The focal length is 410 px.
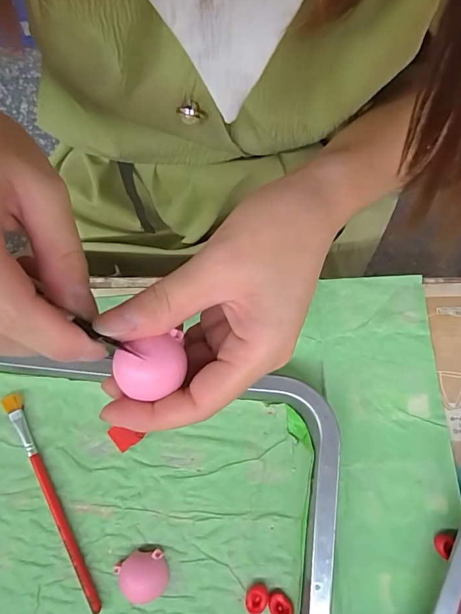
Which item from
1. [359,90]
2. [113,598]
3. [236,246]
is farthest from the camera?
[113,598]

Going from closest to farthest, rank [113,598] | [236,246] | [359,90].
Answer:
[236,246]
[359,90]
[113,598]

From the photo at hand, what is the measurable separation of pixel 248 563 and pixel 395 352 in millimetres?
160

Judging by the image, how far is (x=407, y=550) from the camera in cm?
24.4

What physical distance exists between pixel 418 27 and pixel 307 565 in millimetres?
258

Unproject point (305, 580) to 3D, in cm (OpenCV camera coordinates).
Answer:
(4.2, 15.4, 22.7)

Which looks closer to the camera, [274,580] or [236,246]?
[236,246]

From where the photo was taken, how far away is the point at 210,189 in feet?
1.117

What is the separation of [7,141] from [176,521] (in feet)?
0.726

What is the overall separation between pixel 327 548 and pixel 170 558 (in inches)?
3.69

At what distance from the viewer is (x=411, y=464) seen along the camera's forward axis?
0.839 ft

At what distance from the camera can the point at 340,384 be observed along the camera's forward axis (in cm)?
26.6

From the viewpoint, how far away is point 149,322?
0.156m

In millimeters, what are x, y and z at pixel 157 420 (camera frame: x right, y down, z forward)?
(-28, 43, 156)

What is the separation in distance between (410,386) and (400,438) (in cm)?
3.4

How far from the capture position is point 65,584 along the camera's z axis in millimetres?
241

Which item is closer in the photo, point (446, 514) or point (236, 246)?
point (236, 246)

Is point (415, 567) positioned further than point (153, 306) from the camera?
Yes

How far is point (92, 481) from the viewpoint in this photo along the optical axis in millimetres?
258

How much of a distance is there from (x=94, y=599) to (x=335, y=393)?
0.191 meters

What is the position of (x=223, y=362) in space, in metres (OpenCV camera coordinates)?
(-0.003, 0.021, 0.158)

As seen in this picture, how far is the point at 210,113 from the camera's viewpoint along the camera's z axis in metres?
0.236

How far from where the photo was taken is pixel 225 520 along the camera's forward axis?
0.809 feet
